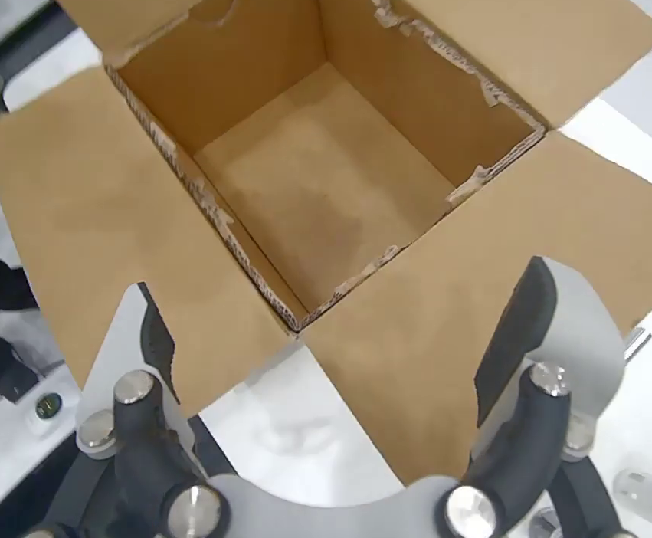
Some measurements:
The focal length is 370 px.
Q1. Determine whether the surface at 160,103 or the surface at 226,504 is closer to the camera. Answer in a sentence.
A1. In this photo, of the surface at 160,103 and the surface at 226,504, the one closer to the camera is the surface at 226,504.

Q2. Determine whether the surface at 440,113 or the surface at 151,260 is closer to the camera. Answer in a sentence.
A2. In this photo, of the surface at 440,113 and the surface at 151,260, the one closer to the camera is the surface at 151,260.

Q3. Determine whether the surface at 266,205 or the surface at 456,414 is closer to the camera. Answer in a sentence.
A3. In this photo, of the surface at 266,205 and the surface at 456,414, the one closer to the camera is the surface at 456,414.

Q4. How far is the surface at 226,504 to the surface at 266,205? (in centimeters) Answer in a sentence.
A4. The distance separating the surface at 226,504 and the surface at 266,205 is roughly 40.1 cm.

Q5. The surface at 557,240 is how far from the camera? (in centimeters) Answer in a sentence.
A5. The photo places the surface at 557,240 at a depth of 22.6 cm.

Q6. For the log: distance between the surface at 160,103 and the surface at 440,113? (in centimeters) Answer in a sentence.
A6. From the surface at 160,103 to the surface at 440,113 it is 30.0 cm.

